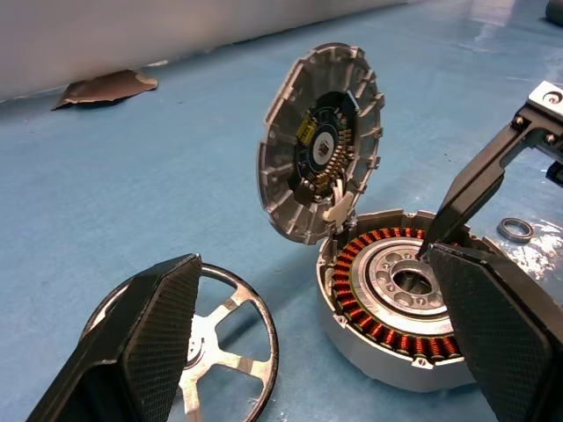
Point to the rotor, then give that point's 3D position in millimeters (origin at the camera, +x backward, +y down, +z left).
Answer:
(203, 338), at (-149, 53, 33)

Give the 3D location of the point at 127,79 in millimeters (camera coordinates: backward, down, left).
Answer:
(-442, -174, 196)

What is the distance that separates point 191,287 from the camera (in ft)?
0.323

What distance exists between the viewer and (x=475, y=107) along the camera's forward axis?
367 mm

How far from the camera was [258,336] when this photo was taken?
0.178 metres

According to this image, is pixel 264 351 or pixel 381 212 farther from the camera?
pixel 381 212

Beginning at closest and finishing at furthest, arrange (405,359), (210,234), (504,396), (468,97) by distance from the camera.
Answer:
(504,396), (405,359), (210,234), (468,97)

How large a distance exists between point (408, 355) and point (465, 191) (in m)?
0.076

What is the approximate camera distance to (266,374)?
14.7 centimetres

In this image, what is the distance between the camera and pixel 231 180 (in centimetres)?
27.9

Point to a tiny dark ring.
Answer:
(515, 230)

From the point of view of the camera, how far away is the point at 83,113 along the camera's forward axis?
0.377 m

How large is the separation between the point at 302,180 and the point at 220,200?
4.55 inches

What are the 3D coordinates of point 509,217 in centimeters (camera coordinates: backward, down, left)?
(-23.8, 0.2, -15.9)

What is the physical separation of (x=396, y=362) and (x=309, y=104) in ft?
0.359

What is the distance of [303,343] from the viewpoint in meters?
0.175

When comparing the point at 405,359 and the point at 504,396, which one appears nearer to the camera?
the point at 504,396

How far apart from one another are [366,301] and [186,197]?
0.537 ft

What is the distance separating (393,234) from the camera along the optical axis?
19.4cm
